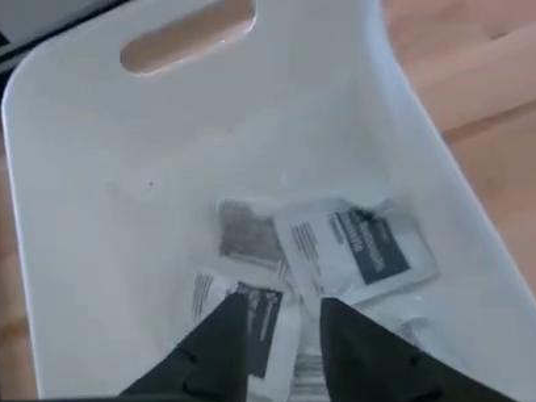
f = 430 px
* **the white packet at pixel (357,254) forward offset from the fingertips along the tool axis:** 7.3 cm
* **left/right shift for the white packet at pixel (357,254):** Right by 3.6 cm
